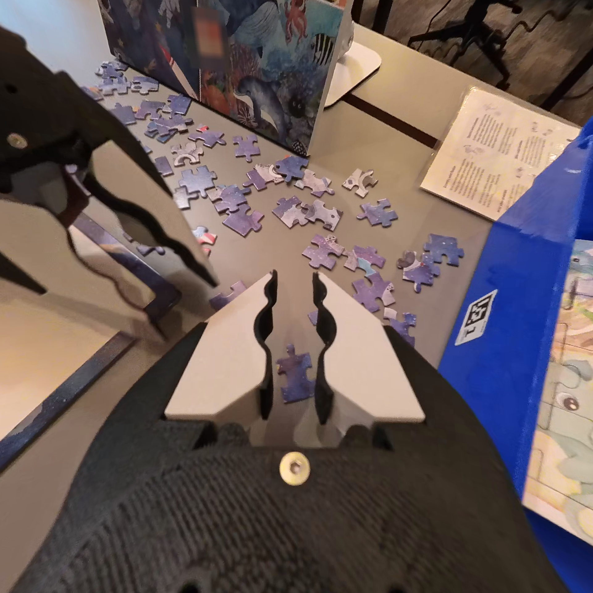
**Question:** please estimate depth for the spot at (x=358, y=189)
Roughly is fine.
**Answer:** The spot at (x=358, y=189) sits about 26 cm away.

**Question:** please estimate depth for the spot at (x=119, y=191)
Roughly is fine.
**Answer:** The spot at (x=119, y=191) sits about 14 cm away.

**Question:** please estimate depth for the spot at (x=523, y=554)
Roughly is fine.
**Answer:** The spot at (x=523, y=554) sits about 4 cm away.

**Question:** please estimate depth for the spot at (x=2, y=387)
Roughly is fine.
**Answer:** The spot at (x=2, y=387) sits about 17 cm away.

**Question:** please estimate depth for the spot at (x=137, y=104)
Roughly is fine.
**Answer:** The spot at (x=137, y=104) sits about 30 cm away.

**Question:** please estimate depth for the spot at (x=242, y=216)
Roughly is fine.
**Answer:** The spot at (x=242, y=216) sits about 24 cm away.

